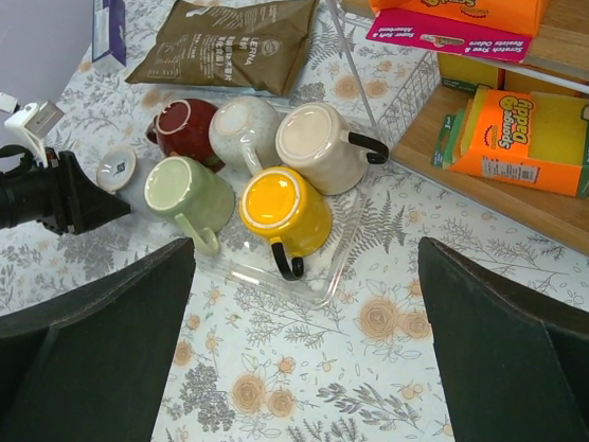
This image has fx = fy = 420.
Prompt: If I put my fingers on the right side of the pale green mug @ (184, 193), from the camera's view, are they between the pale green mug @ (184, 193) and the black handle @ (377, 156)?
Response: yes

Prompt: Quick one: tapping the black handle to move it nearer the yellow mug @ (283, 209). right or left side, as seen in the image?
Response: right

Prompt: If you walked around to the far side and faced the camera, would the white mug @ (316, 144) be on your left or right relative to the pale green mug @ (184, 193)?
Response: left

